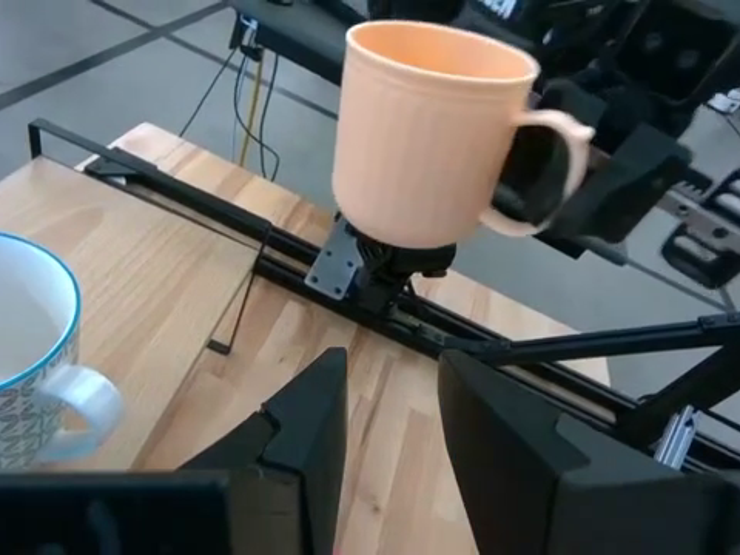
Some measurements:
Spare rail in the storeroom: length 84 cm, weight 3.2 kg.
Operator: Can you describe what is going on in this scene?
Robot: A peach-coloured mug is up in the air near some black robotic equipment, above a wooden work surface with black metal rails. A patterned mug stands on a wooden board at the left, and two dark gripper fingers reach in from the bottom. A grey floor and some cables are visible behind.
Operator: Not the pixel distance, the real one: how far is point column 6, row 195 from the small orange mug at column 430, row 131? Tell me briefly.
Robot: It comes to 13.2 inches.
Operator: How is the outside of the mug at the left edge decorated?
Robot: It is white with a grey-green repeating pattern and a blue rim.
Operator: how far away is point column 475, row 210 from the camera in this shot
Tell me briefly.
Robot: Roughly 9.4 inches from the viewpoint.
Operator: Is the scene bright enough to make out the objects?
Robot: Yes, the scene is well lit and the main objects are easy to make out.
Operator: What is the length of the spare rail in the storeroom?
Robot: The spare rail is listed as 84 cm long.
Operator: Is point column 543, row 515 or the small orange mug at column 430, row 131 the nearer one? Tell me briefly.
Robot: Point column 543, row 515, it seems.
